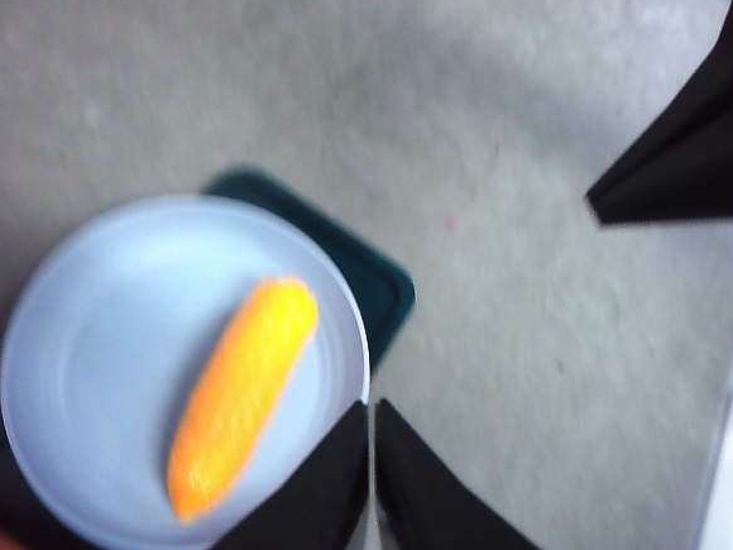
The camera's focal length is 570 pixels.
Relative to the camera, the corn near (239, 396) sits at a depth of 32 cm.
The surface at (36, 440) has a depth from the camera of 30 cm.
Weighing the surface at (521, 449) against the surface at (575, 111) for camera distance, the nearer is the surface at (521, 449).
Along the camera's viewing axis, the plate near (96, 353) is 35 cm out.
In camera coordinates, the surface at (42, 221) has a depth of 38 cm.
The range from the camera to the surface at (191, 264) is 38 cm.
